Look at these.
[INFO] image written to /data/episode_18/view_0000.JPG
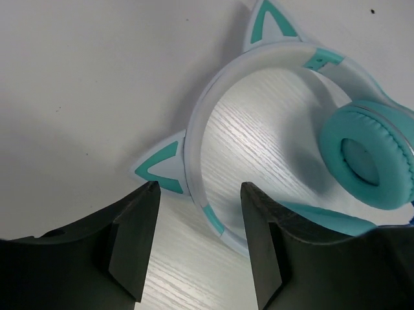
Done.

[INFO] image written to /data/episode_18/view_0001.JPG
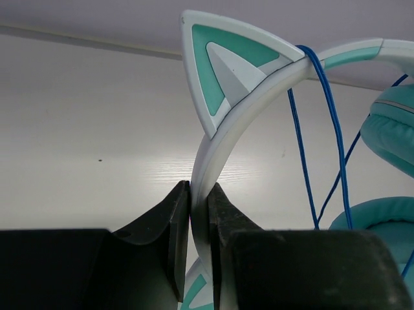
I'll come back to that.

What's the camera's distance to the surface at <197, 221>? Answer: about 12.5 cm
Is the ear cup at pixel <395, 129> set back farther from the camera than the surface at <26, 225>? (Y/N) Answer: N
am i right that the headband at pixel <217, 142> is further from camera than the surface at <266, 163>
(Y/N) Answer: N
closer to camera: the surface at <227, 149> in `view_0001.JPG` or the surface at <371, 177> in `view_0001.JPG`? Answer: the surface at <227, 149> in `view_0001.JPG`
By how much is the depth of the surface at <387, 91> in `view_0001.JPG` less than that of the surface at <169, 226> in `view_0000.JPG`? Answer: 7.7 cm
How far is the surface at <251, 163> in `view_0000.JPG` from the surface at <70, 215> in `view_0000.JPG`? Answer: about 15.0 cm
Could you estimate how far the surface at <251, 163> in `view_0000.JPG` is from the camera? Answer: about 22.1 cm
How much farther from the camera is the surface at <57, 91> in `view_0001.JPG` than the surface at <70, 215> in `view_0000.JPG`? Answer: 23.2 cm
